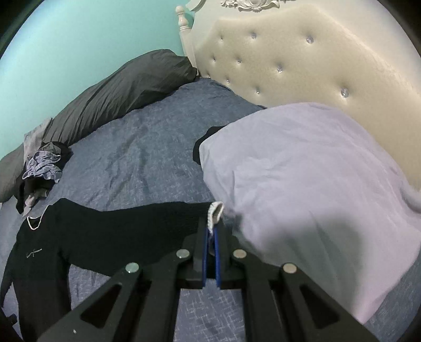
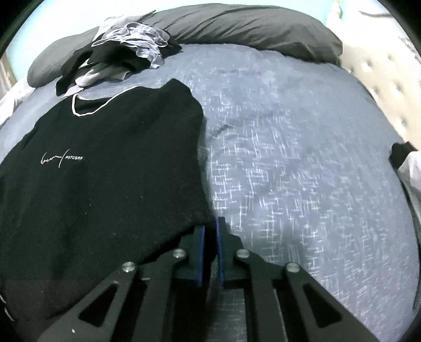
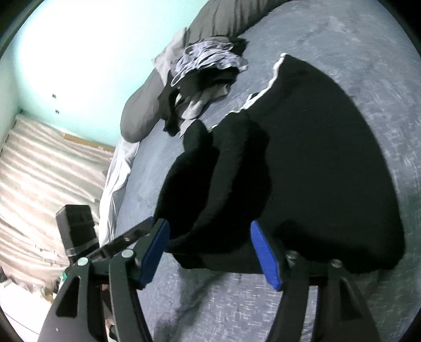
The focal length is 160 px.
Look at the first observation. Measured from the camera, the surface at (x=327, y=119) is 15.9 cm away.
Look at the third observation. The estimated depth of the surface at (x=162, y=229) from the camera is 10.2 cm.
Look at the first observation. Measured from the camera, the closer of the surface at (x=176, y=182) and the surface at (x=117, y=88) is the surface at (x=176, y=182).
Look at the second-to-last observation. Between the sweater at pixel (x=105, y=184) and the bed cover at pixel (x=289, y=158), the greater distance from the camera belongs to the bed cover.
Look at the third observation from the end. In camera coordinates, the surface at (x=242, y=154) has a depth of 17.7 cm.
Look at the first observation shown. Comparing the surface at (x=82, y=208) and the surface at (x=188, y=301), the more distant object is the surface at (x=82, y=208).
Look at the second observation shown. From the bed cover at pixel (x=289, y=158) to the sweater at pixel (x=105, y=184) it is 19.4 cm.
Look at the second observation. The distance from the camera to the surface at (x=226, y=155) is 16.8 cm.
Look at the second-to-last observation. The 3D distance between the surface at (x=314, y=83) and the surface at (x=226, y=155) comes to 38.5 cm.
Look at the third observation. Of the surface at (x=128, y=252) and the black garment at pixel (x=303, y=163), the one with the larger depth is the black garment at pixel (x=303, y=163).
